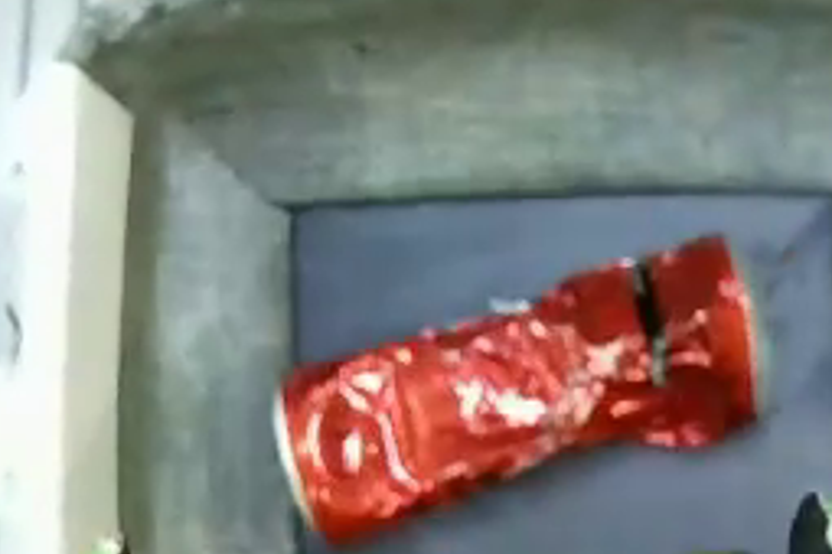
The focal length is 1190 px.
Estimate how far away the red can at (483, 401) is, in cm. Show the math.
Actual size: about 12.4 cm
Opposite edges: (283, 457), (755, 327)
Size in pixels = sqrt((755 - 283)^2 + (457 - 327)^2) = 490 px
Depth = focal length * actual size / size in pixels = 1190 * 12.4 / 490 = 30.1 cm
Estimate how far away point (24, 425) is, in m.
0.261
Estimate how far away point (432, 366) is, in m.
0.299
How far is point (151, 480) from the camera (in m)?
0.315
